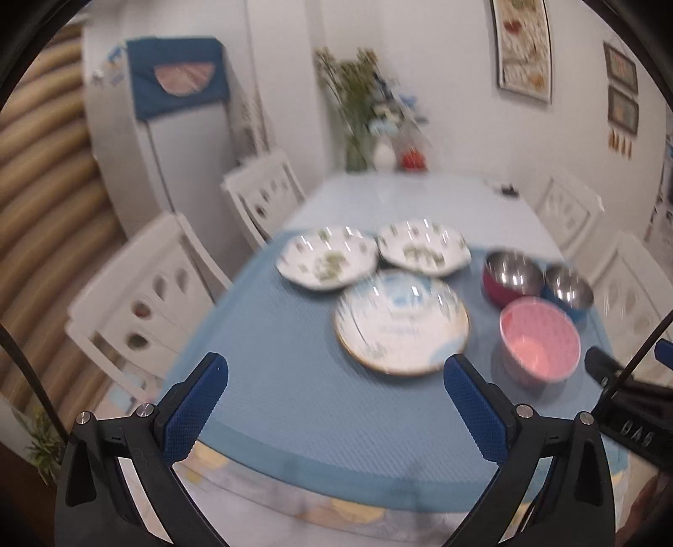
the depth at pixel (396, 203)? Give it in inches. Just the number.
29.9
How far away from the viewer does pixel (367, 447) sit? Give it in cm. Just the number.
26.4
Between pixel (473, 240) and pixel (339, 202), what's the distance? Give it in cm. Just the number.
42.2
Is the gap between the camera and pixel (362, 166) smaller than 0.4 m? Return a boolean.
False
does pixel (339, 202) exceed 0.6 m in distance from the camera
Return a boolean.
True
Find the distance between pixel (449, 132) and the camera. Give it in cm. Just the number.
85.2
